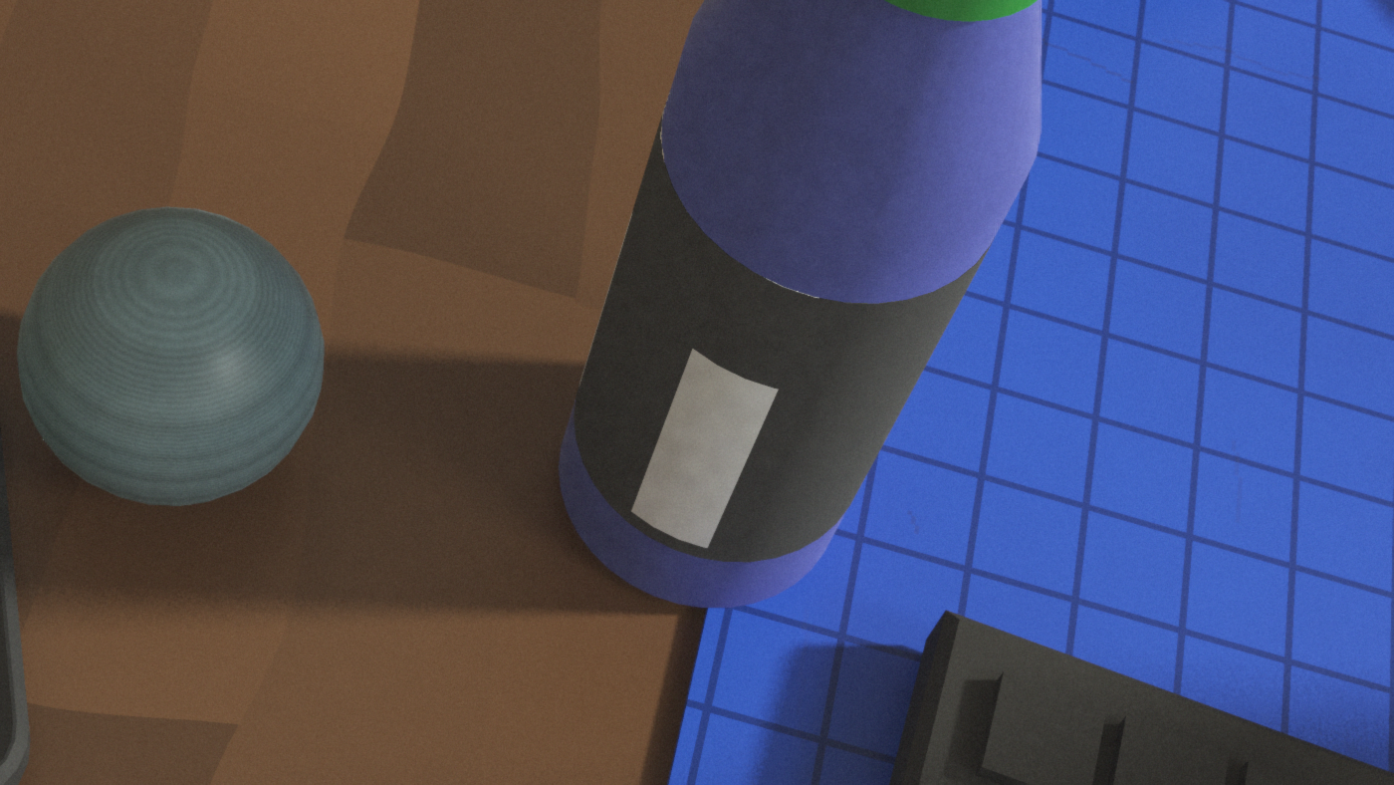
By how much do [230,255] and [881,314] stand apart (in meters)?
0.094

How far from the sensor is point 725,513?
31.0 centimetres

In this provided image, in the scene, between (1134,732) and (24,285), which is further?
(24,285)

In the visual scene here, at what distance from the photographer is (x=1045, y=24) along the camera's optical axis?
1.369 ft

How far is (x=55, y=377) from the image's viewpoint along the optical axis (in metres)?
0.299

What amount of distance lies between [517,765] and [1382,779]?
0.420 feet

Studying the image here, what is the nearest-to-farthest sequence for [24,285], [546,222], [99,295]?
1. [99,295]
2. [24,285]
3. [546,222]

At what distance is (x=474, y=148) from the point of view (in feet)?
1.232

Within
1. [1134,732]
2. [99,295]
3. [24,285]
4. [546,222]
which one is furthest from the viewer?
[546,222]

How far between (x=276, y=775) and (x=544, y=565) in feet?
0.172

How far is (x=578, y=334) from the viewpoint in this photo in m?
0.359

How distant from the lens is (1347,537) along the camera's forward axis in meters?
0.367

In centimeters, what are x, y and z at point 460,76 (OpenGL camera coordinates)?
(-4.1, 5.5, -38.4)

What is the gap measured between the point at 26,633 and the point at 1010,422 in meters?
0.159

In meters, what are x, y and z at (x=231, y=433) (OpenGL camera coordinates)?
(-0.064, -0.006, -0.302)

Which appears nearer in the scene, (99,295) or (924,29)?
(924,29)

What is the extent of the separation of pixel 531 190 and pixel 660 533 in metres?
0.080

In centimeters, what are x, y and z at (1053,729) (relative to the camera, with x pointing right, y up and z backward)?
(5.1, -4.8, -31.6)

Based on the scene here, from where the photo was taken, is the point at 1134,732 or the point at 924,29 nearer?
the point at 924,29

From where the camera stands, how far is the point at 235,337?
0.981ft

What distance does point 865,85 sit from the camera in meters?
0.244

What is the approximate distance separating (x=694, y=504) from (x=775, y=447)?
0.020 m

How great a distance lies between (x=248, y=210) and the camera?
0.359 meters
